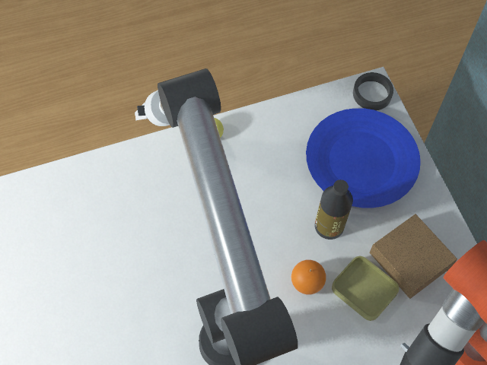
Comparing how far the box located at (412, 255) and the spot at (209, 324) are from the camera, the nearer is the spot at (209, 324).
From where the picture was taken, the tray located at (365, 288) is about 1.80 meters away.
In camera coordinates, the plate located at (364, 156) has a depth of 1.95 meters.
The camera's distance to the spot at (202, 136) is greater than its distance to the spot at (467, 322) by 0.22 meters.
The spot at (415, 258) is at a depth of 1.79 meters.
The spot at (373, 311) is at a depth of 1.77 meters.
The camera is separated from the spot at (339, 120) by 1.98 meters.
